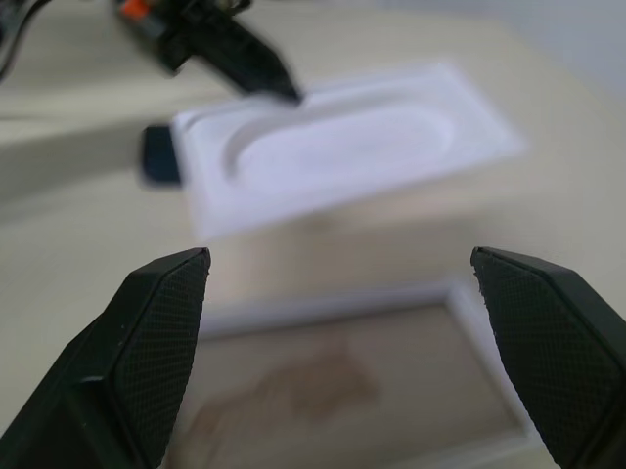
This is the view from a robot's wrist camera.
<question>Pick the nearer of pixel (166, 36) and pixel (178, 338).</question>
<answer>Pixel (178, 338)</answer>
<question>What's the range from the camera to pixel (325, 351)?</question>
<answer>19.6 cm</answer>
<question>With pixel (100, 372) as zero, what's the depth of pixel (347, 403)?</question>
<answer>12.2 cm</answer>
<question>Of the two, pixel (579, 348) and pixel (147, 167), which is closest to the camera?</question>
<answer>Pixel (579, 348)</answer>
